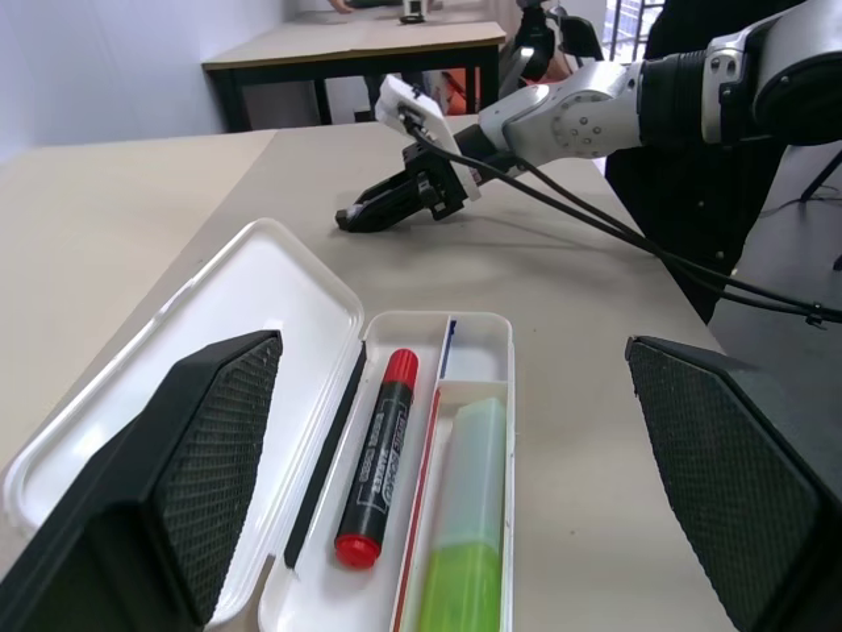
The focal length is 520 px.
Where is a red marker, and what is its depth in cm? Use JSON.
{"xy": [358, 543], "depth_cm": 20.3}
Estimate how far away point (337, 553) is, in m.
0.205
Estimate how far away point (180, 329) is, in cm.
22.0
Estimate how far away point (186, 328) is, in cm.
22.2
